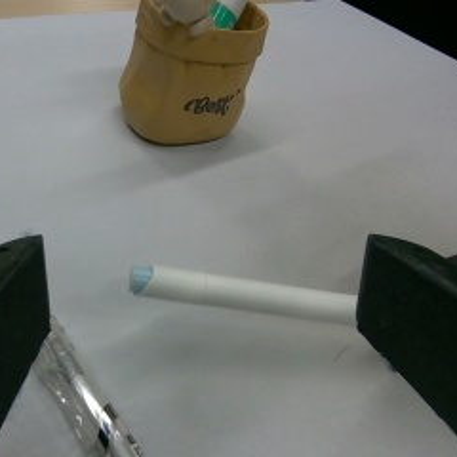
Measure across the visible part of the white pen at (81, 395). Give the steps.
True size ≈ 1.3 cm
Edges: (63, 407), (95, 387)
Size in pixels = sqrt((95 - 63)^2 + (407 - 387)^2) = 38 px
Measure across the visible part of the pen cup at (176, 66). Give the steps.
True size ≈ 7.3 cm
Edges: (132, 55), (247, 84)
Size in pixels = sqrt((247 - 132)^2 + (84 - 55)^2) = 119 px
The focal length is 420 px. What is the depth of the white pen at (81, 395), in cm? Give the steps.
Depth = focal length * true size / size in pixels = 420 * 1.3 / 38 = 14.4 cm
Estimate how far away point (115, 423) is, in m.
0.145
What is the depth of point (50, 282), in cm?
18.5
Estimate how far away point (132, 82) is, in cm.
25.7
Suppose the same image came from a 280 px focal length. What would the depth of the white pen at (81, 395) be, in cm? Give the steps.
Depth = focal length * true size / size in pixels = 280 * 1.3 / 38 = 9.6 cm
